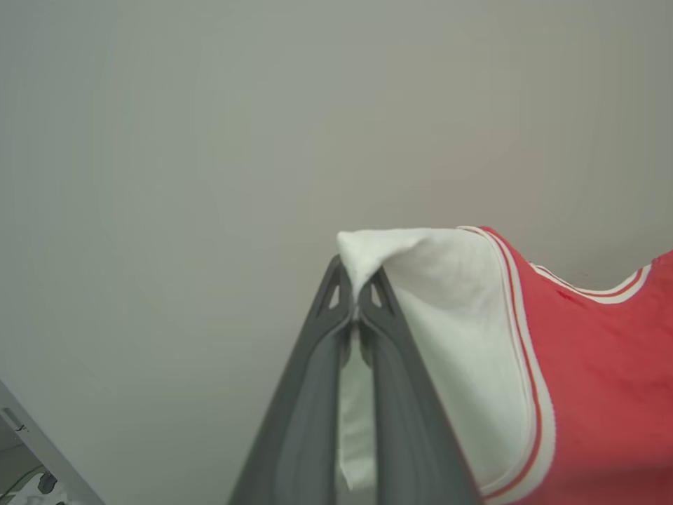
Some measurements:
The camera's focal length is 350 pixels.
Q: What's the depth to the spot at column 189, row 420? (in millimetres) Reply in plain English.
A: Measured from the camera, the spot at column 189, row 420 is 384 mm away.
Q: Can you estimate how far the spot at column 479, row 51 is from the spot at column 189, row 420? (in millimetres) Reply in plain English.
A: The real-world distance between the spot at column 189, row 420 and the spot at column 479, row 51 is approximately 474 mm.
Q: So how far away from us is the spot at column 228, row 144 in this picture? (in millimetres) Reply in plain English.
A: The depth of the spot at column 228, row 144 is 281 mm.
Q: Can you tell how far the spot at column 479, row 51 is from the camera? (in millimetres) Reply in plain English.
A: Measured from the camera, the spot at column 479, row 51 is 286 mm away.
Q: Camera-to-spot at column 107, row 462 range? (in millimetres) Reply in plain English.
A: The z-distance from the camera to the spot at column 107, row 462 is 388 mm.
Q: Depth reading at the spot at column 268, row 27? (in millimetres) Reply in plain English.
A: Judging by eye, the spot at column 268, row 27 is 254 mm from the camera.
